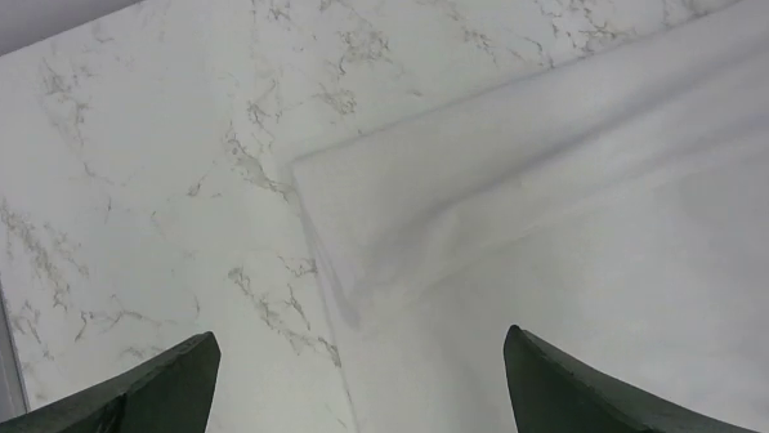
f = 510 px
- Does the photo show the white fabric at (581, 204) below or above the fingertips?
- In the photo, the white fabric at (581, 204) is above the fingertips.
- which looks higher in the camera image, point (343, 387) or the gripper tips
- In the camera image, the gripper tips appear higher than point (343, 387).
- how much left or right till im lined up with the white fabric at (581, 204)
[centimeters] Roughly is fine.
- My estimate is 15 centimeters right.
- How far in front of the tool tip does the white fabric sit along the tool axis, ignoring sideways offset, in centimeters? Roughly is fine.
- Approx. 18 centimeters.
